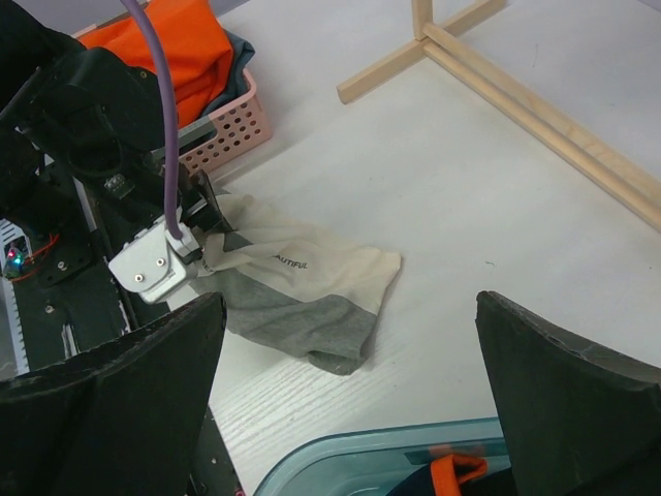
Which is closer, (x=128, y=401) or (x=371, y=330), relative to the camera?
(x=128, y=401)

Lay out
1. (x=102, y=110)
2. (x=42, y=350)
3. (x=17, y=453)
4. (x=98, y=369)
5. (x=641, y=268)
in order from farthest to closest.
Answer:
(x=42, y=350) → (x=641, y=268) → (x=102, y=110) → (x=98, y=369) → (x=17, y=453)

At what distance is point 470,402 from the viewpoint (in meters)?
0.384

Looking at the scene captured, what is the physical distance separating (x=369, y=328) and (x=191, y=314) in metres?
0.317

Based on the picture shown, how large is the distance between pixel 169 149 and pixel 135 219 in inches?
3.87

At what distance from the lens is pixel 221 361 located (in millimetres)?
457

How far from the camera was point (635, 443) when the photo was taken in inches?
2.49

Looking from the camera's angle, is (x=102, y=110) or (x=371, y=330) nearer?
(x=102, y=110)

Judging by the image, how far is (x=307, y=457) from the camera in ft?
1.036

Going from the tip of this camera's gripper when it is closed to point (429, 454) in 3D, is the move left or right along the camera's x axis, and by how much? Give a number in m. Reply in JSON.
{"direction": "right", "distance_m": 0.066}

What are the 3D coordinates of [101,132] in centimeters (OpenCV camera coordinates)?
(-15.5, -7.8, 31.0)

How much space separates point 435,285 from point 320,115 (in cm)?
28.1

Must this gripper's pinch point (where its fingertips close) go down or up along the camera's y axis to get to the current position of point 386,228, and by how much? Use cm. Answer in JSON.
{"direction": "up", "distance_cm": 3.8}

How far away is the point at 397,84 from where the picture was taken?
581 millimetres

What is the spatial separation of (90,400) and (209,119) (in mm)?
475

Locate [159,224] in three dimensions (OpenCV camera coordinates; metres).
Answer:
(-0.127, -0.017, 0.339)

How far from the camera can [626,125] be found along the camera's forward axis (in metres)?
0.477

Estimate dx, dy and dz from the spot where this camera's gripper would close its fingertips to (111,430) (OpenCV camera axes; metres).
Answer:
(-0.045, 0.015, -0.068)

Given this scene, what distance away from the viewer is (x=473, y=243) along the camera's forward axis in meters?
0.453

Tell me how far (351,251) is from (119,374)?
0.399 metres

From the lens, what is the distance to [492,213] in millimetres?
464

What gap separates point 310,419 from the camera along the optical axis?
1.344 ft

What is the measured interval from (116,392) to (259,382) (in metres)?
0.370

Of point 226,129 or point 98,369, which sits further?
point 226,129

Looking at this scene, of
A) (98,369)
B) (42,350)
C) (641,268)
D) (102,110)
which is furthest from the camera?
(42,350)

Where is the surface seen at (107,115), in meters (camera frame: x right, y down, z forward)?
(-0.142, -0.085, 0.293)

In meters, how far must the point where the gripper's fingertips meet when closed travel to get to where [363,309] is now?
0.289
